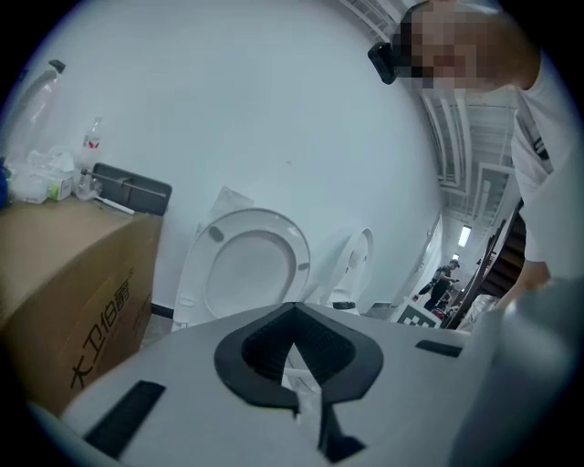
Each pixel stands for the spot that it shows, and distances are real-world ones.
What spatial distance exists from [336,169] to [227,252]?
69.5cm

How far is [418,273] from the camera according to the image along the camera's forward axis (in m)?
2.338

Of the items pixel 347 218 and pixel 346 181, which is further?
pixel 347 218

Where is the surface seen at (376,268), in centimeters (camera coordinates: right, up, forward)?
(84.6, -35.0, 125.0)

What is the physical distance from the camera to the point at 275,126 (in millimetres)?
521

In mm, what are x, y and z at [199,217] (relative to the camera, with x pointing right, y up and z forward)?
(-397, 71, 520)

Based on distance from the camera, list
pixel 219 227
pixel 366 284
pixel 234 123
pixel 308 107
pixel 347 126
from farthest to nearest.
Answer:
pixel 366 284 → pixel 347 126 → pixel 308 107 → pixel 234 123 → pixel 219 227

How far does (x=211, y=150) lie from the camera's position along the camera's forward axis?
45.6 centimetres

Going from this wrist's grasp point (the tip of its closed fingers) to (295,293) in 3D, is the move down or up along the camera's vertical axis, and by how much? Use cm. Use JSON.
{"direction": "down", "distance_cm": 14.2}

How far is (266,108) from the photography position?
480mm

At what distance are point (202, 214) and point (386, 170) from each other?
48.74 inches

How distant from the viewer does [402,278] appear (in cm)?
184.0

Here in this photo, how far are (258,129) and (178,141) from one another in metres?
0.335

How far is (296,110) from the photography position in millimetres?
528

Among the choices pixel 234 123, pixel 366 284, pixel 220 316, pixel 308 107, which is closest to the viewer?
pixel 220 316

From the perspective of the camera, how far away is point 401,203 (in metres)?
1.115

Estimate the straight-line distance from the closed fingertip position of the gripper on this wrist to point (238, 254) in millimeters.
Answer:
271

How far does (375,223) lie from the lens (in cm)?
100.8

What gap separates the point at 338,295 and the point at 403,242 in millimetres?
1210

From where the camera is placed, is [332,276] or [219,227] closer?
[219,227]

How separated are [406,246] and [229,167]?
6.678ft

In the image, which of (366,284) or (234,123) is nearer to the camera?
(234,123)

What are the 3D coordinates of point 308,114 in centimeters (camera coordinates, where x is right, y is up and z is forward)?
(8.0, 59.4, 55.5)

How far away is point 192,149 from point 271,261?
0.534m

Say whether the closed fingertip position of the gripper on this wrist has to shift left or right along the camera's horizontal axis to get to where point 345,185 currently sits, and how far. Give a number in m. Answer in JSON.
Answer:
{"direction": "right", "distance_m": 0.306}

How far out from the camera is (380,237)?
3.610 ft

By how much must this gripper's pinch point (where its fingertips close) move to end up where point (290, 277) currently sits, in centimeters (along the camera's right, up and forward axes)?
(-1.5, -8.3, 30.8)
